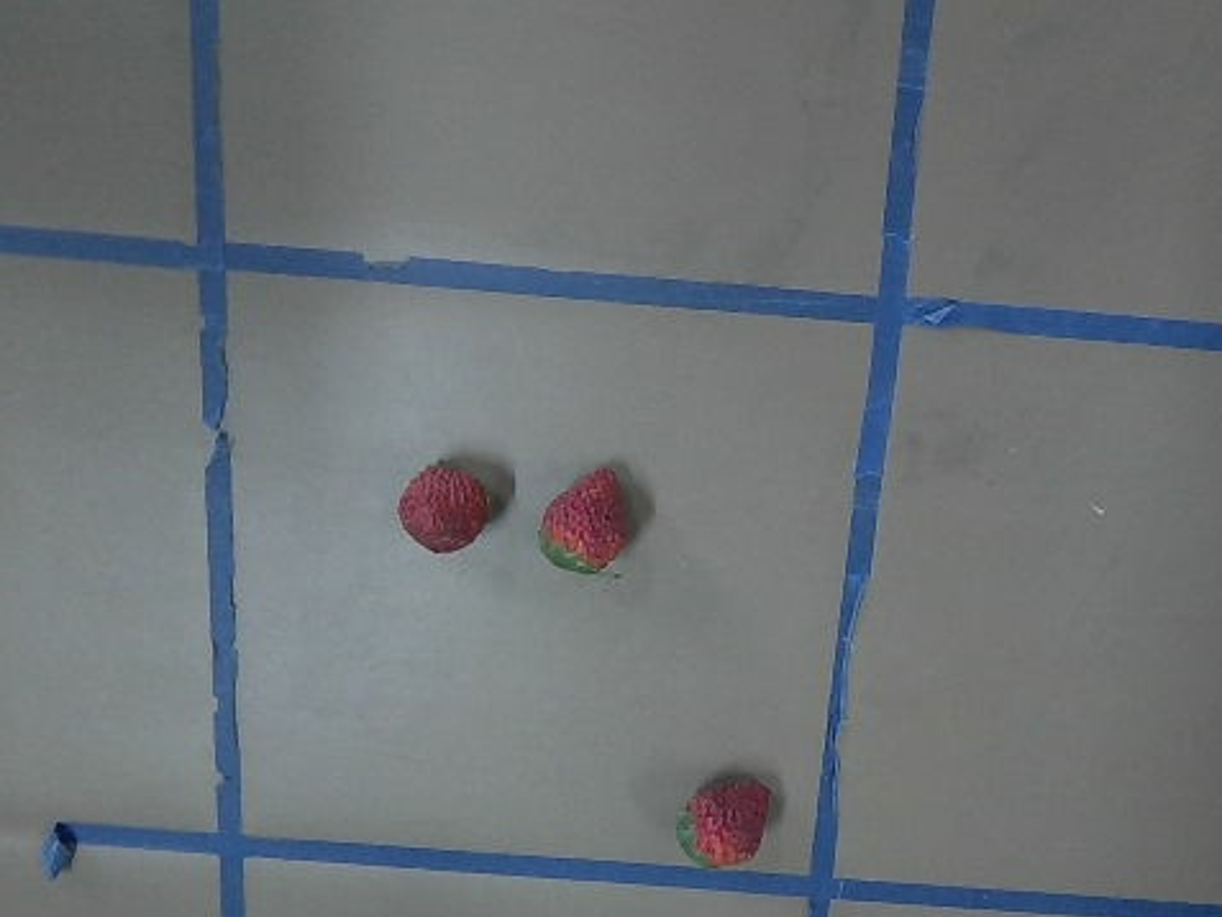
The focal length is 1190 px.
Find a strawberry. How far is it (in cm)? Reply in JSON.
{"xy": [585, 531], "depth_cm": 42.4}
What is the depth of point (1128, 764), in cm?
47.9
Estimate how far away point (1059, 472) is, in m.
0.446
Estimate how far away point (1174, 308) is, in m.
0.429
